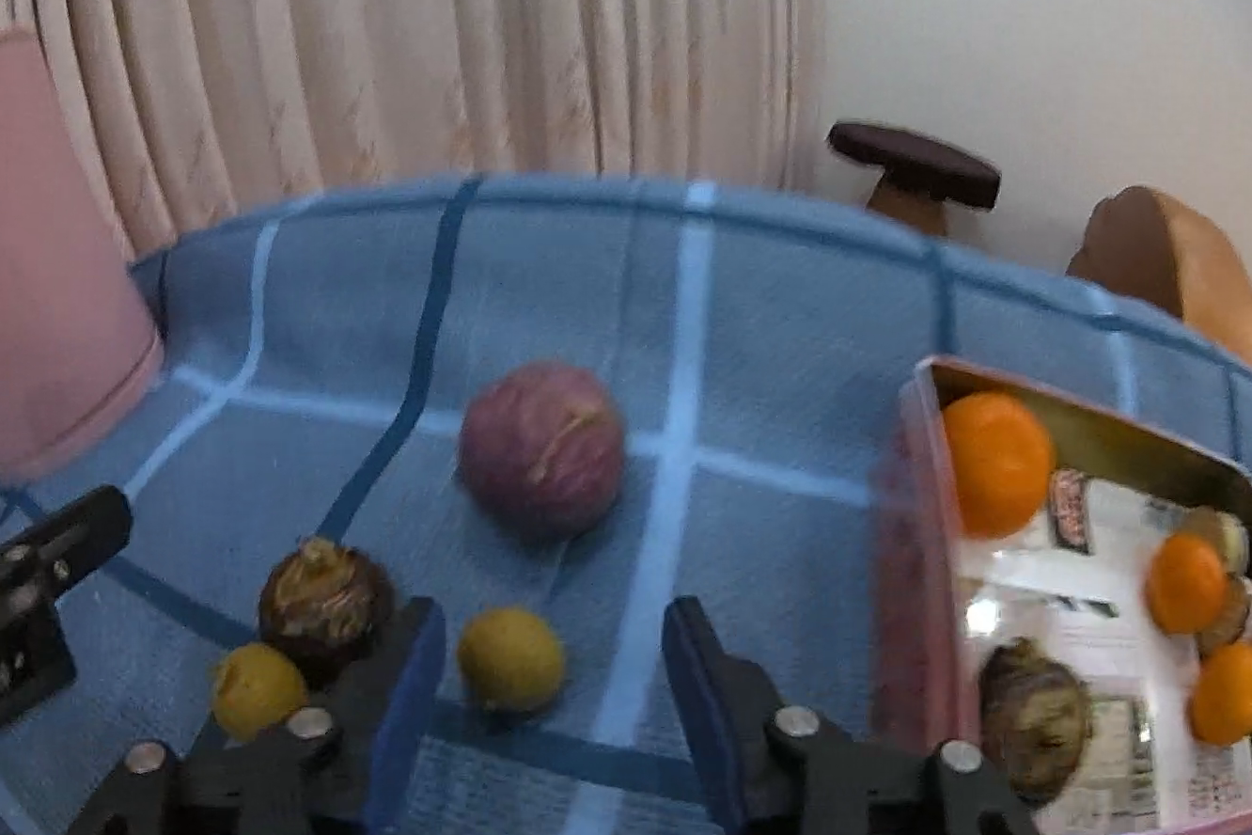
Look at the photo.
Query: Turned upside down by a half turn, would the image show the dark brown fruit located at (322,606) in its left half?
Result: no
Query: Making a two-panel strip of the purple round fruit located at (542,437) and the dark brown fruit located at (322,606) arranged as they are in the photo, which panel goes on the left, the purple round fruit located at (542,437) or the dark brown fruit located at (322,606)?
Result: the dark brown fruit
